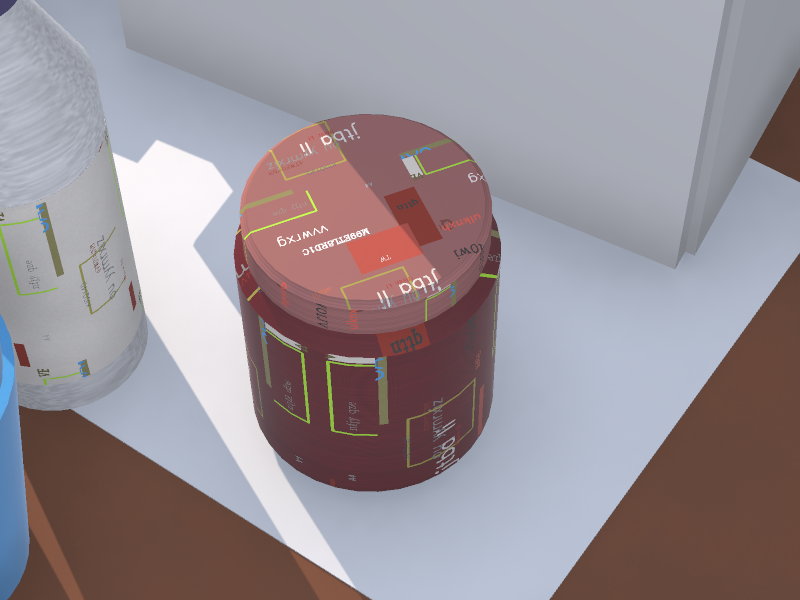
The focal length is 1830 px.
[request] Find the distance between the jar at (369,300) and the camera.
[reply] Approx. 48.8 centimeters.
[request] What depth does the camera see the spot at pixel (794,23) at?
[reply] Approx. 62.0 centimeters.
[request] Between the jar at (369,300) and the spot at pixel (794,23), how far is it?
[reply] Approx. 21.6 centimeters.
